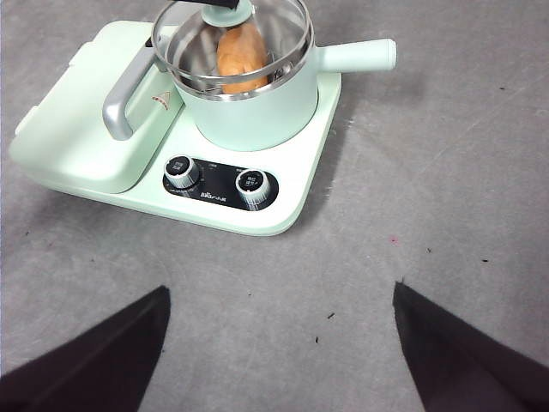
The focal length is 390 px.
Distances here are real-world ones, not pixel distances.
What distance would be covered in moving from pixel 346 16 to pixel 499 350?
63.3 cm

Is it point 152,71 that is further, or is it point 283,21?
point 152,71

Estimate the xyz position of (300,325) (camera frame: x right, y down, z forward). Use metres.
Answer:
(0.019, 0.120, 0.385)

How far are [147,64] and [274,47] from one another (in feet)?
0.471

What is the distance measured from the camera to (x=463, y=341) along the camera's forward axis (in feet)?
0.280

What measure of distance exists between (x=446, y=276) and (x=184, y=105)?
36.3 cm

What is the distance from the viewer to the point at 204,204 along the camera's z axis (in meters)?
0.408

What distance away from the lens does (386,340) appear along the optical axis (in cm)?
36.6

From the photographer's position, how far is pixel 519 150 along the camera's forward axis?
44.9 centimetres

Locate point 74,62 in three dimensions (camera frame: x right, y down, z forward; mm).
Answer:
(-279, -192, 523)

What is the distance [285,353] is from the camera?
0.373 meters

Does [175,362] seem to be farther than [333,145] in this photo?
No

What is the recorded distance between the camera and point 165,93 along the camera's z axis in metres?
0.458

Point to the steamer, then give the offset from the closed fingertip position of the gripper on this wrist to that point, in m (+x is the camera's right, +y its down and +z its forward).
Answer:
[253,112], offset (-0.029, -0.121, 0.263)

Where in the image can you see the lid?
(279, 29)

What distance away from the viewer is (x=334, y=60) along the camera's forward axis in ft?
1.327

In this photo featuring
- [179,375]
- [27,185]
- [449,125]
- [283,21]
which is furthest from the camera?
[27,185]

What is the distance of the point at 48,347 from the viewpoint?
1.353 feet

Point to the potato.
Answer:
(241,53)

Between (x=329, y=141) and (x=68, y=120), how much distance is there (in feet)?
1.036
